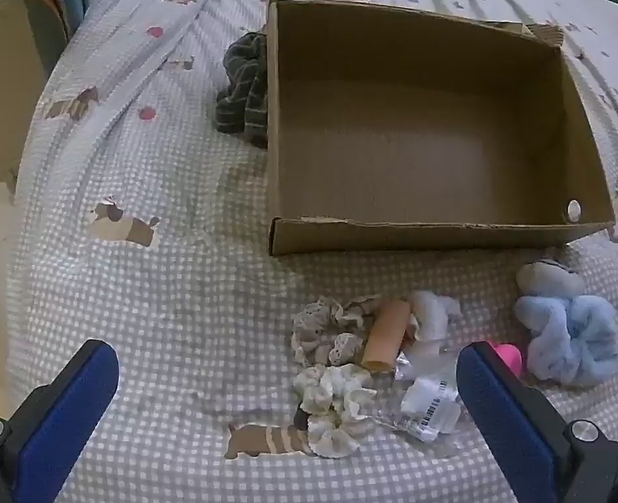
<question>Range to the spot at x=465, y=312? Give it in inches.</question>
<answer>That's 11.9 inches.</answer>
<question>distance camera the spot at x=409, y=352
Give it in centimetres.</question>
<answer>Looks like 26.7 centimetres.</answer>
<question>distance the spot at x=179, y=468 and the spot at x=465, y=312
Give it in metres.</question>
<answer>approx 0.235 metres</answer>
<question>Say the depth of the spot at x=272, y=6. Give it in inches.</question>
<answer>The spot at x=272, y=6 sits about 11.1 inches away.</answer>
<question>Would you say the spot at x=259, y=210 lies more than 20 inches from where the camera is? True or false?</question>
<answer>false</answer>
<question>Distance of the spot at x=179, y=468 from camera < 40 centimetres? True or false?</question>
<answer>true</answer>
